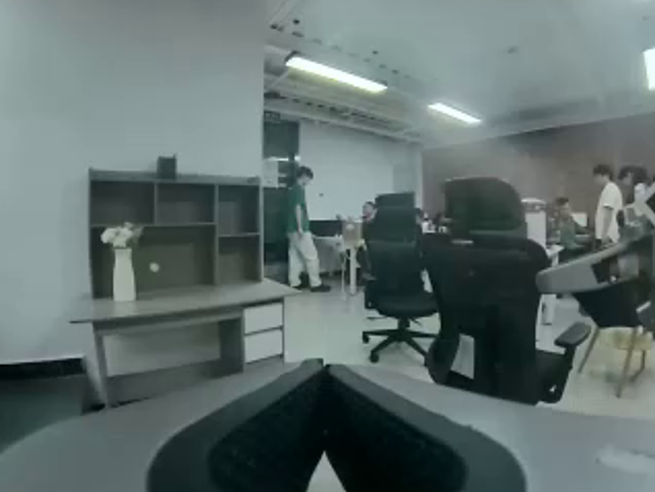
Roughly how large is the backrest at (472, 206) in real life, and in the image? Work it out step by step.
True size ≈ 27.7 cm
Endpoints: (445, 206), (522, 206)
Size in pixels = 522 - 445 = 77 px
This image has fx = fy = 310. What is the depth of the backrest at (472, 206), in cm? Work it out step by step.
Distance from the camera = focal length * true size / size in pixels = 310 * 27.7 / 77 = 111.5 cm
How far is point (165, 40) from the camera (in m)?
1.579
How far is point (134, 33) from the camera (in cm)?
147.0
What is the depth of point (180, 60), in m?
1.636
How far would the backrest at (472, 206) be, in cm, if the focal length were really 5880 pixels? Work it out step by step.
Distance from the camera = focal length * true size / size in pixels = 5880 * 27.7 / 77 = 2115.3 cm
